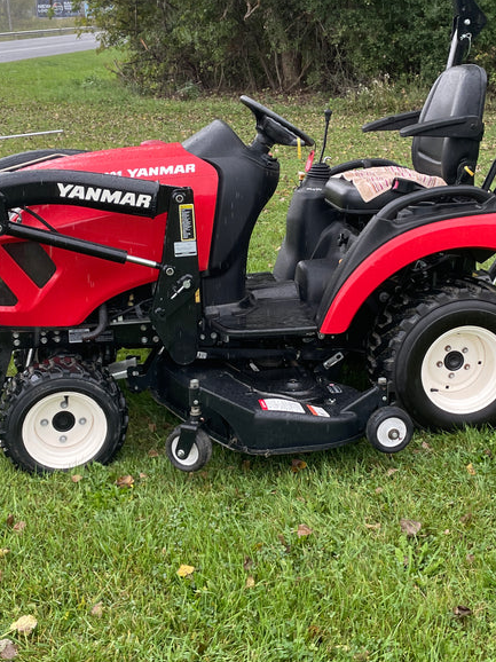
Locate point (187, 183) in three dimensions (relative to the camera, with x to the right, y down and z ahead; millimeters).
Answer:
(-252, -613, 3428)

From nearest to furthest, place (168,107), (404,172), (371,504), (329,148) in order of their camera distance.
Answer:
(371,504) < (404,172) < (329,148) < (168,107)

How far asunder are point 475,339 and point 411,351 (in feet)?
1.11

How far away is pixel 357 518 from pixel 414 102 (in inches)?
482

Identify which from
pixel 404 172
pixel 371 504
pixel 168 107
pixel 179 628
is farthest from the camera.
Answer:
pixel 168 107

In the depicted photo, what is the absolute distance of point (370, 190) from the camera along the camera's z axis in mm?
3822

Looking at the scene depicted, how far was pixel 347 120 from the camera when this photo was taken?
13.7 meters

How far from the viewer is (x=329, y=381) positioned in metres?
3.74

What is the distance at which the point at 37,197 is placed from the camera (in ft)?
10.2

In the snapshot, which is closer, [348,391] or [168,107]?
[348,391]

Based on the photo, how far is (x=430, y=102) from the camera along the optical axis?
4.19 metres

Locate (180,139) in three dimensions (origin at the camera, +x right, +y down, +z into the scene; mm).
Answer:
(-1008, -2867, 12273)

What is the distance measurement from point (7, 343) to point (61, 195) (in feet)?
2.64

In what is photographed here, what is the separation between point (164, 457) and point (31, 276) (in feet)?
3.17

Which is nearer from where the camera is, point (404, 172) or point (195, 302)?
point (195, 302)

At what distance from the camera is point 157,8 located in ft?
55.2

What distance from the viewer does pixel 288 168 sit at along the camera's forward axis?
9.84 meters

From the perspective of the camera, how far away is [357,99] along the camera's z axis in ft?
47.8

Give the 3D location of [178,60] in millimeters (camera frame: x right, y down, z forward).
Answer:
(-1485, -5761, 17372)

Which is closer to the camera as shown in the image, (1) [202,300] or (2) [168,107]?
(1) [202,300]

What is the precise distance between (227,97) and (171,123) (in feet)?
10.3

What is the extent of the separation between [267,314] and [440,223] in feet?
2.78

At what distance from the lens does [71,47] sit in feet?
123
